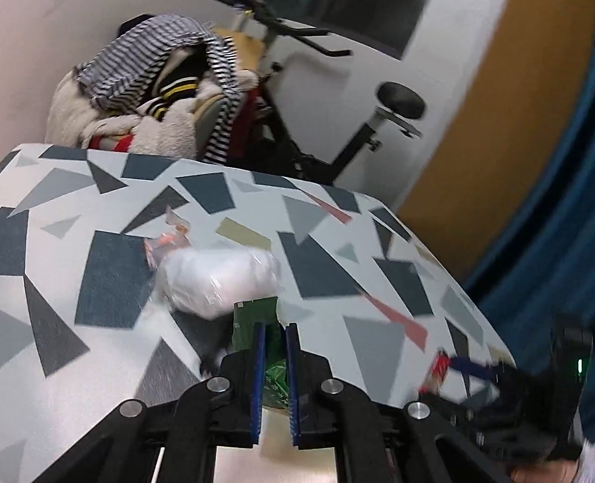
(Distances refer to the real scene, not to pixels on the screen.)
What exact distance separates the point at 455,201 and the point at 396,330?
1.670 ft

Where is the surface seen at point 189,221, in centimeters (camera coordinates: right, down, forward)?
(-15.7, -3.1, 39.4)

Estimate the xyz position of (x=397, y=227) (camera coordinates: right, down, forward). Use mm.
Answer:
(252, -37, 684)

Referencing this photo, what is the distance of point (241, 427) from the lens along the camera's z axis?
0.06 metres

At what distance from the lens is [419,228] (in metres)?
0.79

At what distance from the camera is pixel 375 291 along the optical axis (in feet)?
1.43

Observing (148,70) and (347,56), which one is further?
(347,56)

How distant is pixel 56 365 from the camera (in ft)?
0.53

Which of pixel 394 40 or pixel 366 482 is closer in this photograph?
pixel 366 482

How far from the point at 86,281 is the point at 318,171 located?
1.02 metres

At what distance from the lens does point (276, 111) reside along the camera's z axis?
3.698ft

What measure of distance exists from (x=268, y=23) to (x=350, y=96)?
1.845ft

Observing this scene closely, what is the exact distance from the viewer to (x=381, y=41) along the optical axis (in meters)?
1.12

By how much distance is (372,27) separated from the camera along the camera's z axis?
1.11 metres

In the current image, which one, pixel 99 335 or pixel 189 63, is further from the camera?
pixel 189 63

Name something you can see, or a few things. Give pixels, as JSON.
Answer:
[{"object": "green wrapper", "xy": [251, 316]}]

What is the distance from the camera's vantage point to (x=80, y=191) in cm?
34.3

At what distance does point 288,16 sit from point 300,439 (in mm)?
1796
